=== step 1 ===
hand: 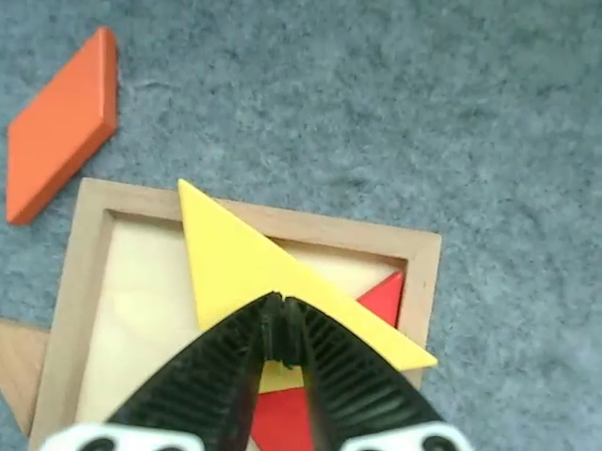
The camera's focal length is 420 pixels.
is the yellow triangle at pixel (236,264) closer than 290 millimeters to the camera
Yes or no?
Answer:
Yes
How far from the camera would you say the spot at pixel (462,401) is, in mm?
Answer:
I'd say 138 millimeters.
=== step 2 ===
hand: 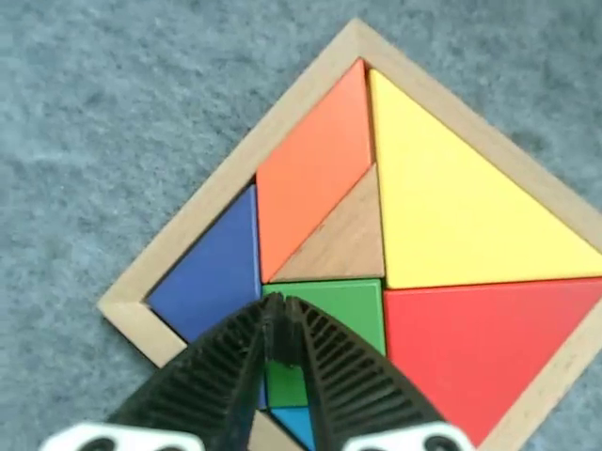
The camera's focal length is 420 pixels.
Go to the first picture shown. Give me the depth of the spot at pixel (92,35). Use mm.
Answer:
Estimated at 159 millimeters.
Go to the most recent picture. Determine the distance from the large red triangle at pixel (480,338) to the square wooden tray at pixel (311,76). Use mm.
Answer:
It's about 94 millimeters.
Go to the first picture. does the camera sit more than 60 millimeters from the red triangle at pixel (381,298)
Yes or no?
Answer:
Yes
